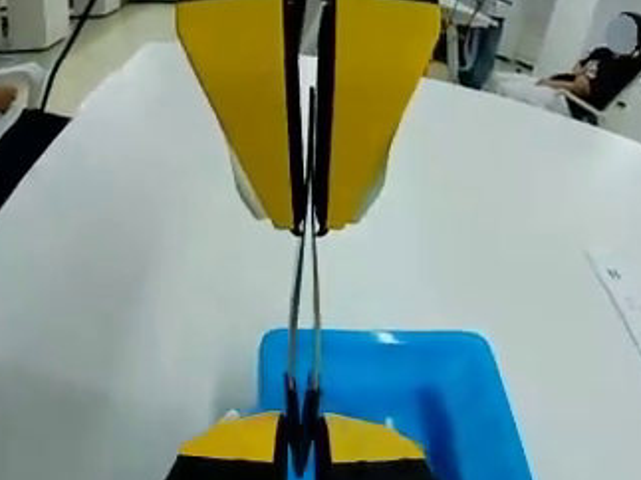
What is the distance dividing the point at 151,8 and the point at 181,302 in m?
4.572

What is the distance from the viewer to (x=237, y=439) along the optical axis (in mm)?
90

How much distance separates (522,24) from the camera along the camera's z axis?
12.289 feet

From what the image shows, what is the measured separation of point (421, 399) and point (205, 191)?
0.796ft

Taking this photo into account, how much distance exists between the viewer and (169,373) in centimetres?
22.2

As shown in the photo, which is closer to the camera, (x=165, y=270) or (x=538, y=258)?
(x=165, y=270)

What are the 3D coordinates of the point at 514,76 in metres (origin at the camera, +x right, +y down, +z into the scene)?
(1.082, -0.895, 2.019)

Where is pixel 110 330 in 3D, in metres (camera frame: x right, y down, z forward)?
(-0.130, 0.057, 0.233)

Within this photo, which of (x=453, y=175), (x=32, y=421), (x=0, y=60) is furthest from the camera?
(x=0, y=60)

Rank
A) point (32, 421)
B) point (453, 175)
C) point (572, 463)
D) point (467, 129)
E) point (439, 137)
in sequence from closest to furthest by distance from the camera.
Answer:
1. point (32, 421)
2. point (572, 463)
3. point (453, 175)
4. point (439, 137)
5. point (467, 129)

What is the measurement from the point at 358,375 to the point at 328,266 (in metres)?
0.107

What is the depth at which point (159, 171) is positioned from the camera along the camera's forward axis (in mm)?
363

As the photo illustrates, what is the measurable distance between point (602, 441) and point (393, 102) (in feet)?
0.966

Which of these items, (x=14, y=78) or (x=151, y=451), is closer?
(x=151, y=451)

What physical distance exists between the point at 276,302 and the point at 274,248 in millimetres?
51

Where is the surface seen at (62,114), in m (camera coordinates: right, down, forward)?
(-1.364, -0.660, 1.849)

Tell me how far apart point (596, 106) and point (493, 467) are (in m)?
2.258

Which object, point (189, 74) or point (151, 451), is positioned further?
point (189, 74)

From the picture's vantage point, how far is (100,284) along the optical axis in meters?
0.257

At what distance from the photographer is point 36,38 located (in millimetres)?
2491

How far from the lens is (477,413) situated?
0.661 ft

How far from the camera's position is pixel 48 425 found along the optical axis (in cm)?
17.6

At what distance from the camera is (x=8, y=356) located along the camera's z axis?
0.650 ft
